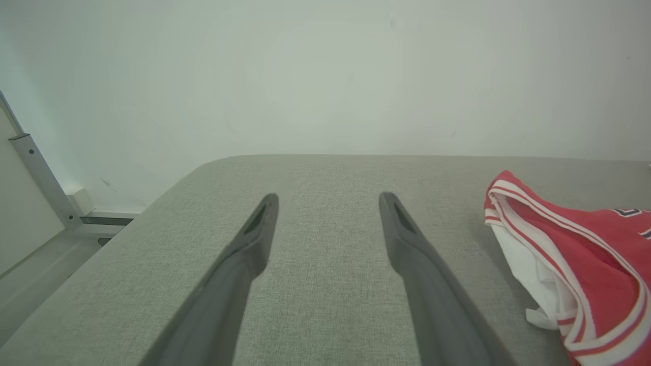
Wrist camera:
In this image, which is closer: point x=139, y=227 or point x=590, y=27?
(a) point x=590, y=27
(b) point x=139, y=227
Answer: b
Would you say point x=556, y=143 lies more than 40 cm from where the camera is?
(a) No
(b) Yes
Answer: b
Distance from camera to point x=292, y=297: does it exceed 43 cm?
(a) Yes
(b) No
Answer: b
What's the camera's distance to point x=130, y=122?
(a) 106.9 cm
(b) 165.5 cm
(c) 44.6 cm
(d) 69.0 cm
Answer: d
Nearer to camera: point x=539, y=231, or point x=181, y=143?
(a) point x=181, y=143
(b) point x=539, y=231
Answer: b
